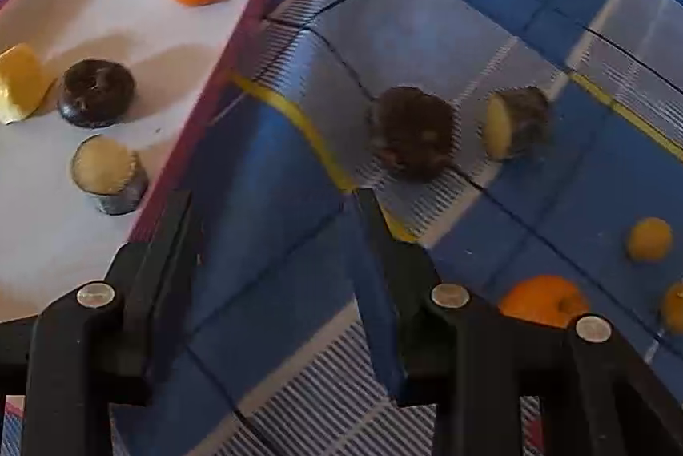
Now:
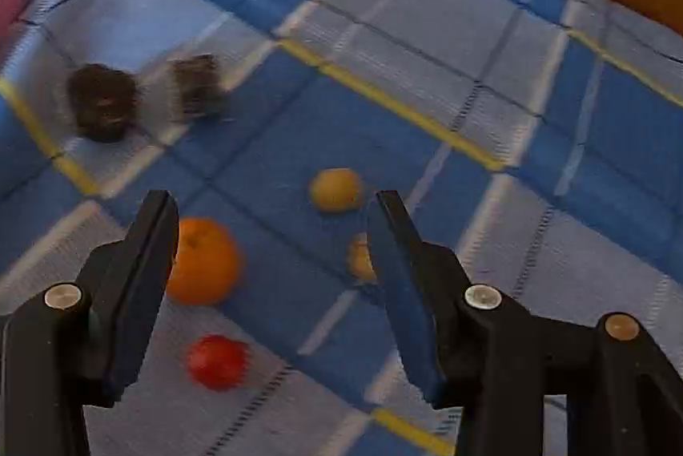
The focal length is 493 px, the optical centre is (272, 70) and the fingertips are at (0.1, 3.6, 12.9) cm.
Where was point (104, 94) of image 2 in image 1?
[428, 126]
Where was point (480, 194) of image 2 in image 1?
out of view
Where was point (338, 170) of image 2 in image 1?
[651, 220]
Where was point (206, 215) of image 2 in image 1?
[541, 268]
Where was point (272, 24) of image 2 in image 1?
[562, 54]
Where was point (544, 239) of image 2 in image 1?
out of view
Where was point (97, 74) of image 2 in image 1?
[417, 101]
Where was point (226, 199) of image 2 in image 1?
[553, 249]
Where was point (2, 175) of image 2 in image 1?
[295, 215]
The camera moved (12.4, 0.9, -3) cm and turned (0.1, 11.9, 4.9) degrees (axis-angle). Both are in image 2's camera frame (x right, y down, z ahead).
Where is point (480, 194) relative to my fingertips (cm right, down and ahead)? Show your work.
Match in image 1: out of view, so can't triangulate
Depth ≈ 25.9 cm
Right of the camera ≈ 12.0 cm
Down from the camera ≈ 7.1 cm
Offset = (right, down, depth) - fingertips = (12.0, 7.1, 25.9) - (0.1, 3.6, 12.9) = (11.9, 3.5, 13.0) cm
Between the fingers? no
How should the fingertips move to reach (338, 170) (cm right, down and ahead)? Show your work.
Match in image 1: (651, 220)
Lens distortion: too large to triangulate
Depth ≈ 25.2 cm
Right of the camera = (x - centre x) * depth / focal length = (338 - 272) * 25.2 / 493 = 3.4 cm
Down from the camera = (y - centre y) * depth / focal length = (170 - 70) * 25.2 / 493 = 5.1 cm
Offset = (right, down, depth) - fingertips = (3.4, 5.1, 25.2) - (0.1, 3.6, 12.9) = (3.3, 1.5, 12.3) cm
Between the fingers? no
